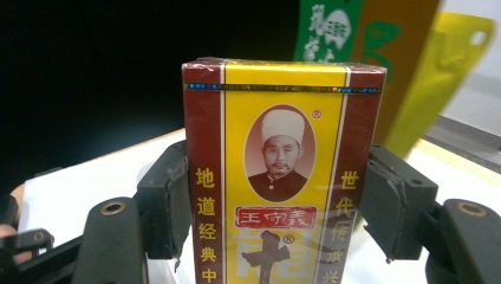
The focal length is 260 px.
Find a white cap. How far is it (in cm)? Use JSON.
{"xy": [282, 121], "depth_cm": 7.7}
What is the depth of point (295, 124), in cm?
7.7
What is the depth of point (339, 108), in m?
0.075
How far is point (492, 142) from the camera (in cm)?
134.2
